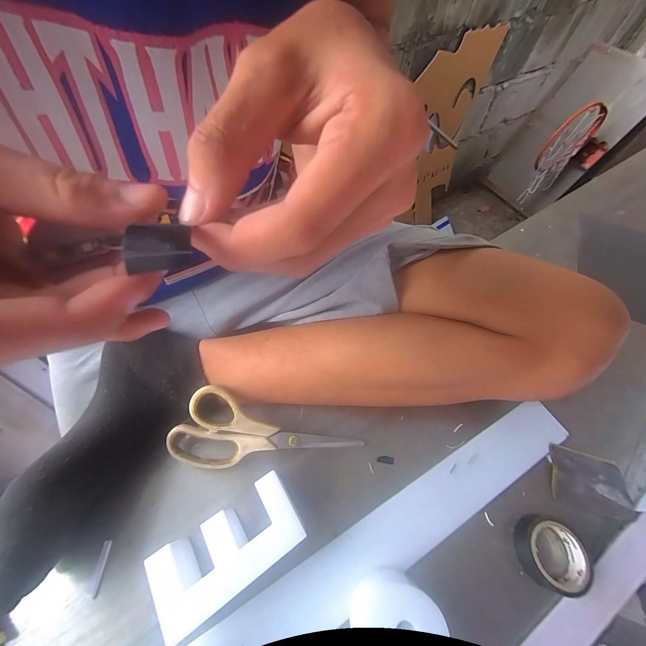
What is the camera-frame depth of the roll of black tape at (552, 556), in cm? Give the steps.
Edges: (518, 520), (587, 590)
Physical span across the line of sight ~ 8.7 cm
Span in pixels = sqrt((587 - 518)**2 + (590 - 520)**2) = 98 px
Focal length ~ 280 px
Depth = focal length * physical span / span in pixels = 280 * 8.7 / 98 = 24.9 cm
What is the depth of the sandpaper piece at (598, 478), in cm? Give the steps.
Edges: (550, 484), (637, 512)
Physical span across the line of sight ~ 9.1 cm
Span in pixels = sqrt((637 - 550)**2 + (512 - 484)**2) = 91 px
Depth = focal length * physical span / span in pixels = 280 * 9.1 / 91 = 28.0 cm
